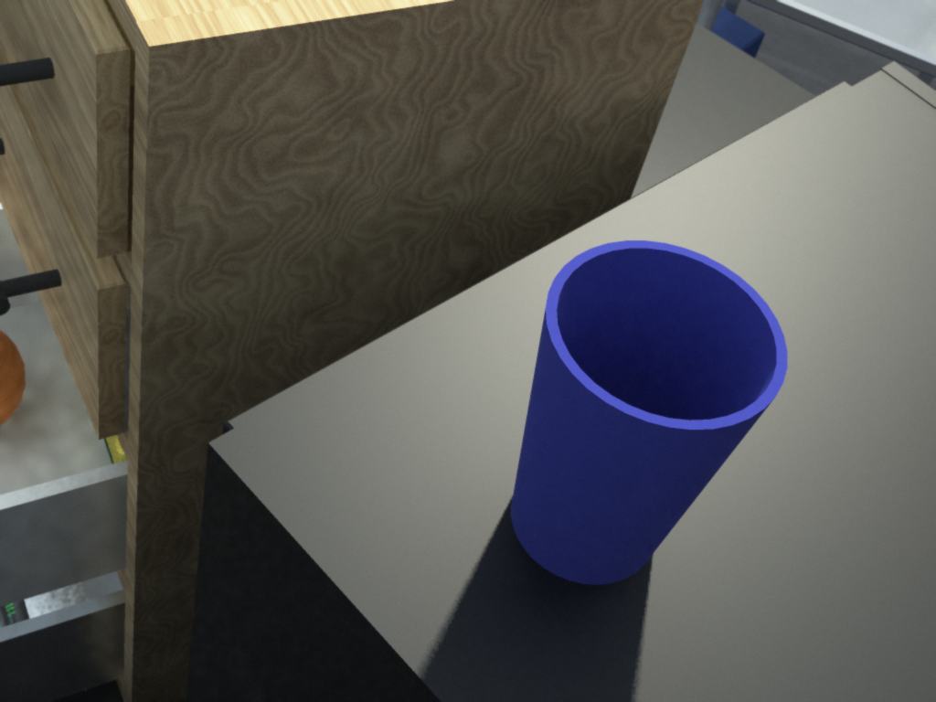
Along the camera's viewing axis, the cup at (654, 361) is 42.7 centimeters out.
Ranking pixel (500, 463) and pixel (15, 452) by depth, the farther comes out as pixel (15, 452).
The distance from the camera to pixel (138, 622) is 75.8 centimeters.
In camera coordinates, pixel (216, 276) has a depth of 57.8 centimeters.
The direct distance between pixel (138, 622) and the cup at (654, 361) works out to 42.5 centimeters.
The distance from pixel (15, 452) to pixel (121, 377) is 18.5 centimeters.
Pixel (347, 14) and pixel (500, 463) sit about 17.1 centimeters from each other.
